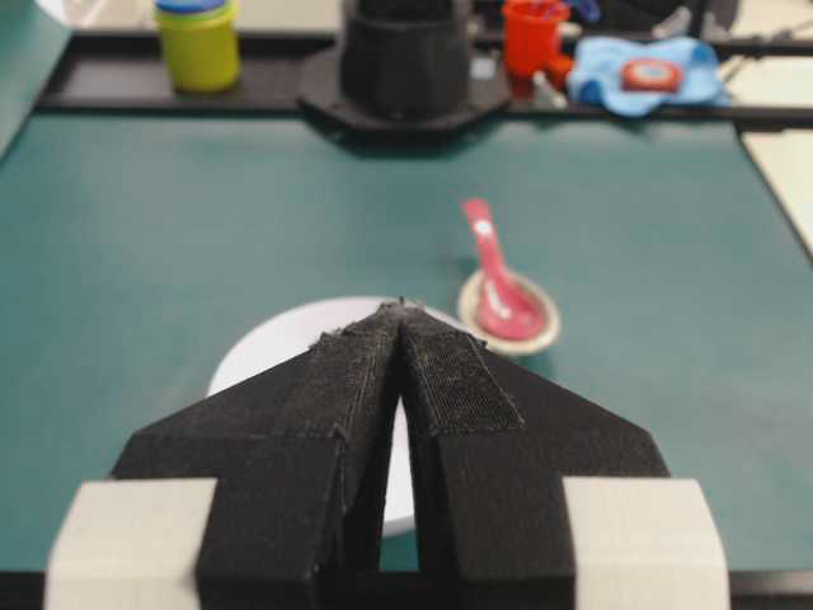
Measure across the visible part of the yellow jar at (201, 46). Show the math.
True size ≈ 8.1 cm
Endpoints: (161, 46), (238, 46)
Size in the image = 238 - 161 = 77 px
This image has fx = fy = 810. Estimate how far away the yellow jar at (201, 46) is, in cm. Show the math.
Distance = focal length * true size / size in the image = 810 * 8.1 / 77 = 85.2 cm
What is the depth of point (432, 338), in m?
0.104
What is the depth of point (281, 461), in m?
0.067
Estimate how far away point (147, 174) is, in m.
0.762
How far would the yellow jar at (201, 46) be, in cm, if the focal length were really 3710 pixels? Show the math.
Distance = focal length * true size / size in the image = 3710 * 8.1 / 77 = 390.3 cm
